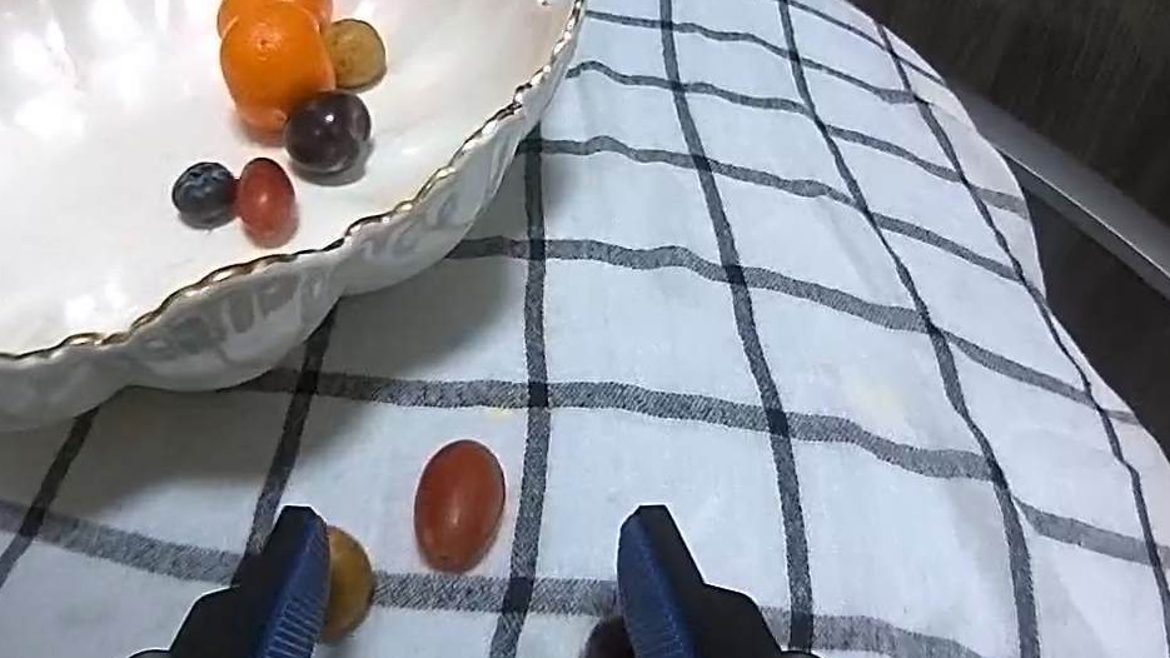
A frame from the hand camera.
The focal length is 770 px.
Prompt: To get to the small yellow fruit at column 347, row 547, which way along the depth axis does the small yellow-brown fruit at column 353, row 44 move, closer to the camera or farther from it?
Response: closer

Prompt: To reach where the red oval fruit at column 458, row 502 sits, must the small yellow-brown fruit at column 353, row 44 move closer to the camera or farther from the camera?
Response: closer

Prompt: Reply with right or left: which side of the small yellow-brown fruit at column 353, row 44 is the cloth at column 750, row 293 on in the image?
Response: right

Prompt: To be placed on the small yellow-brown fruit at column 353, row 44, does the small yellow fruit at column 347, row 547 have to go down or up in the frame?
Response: up

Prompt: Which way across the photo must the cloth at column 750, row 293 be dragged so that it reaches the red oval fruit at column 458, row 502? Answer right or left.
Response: left

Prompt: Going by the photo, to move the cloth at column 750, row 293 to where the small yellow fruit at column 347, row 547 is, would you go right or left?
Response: left

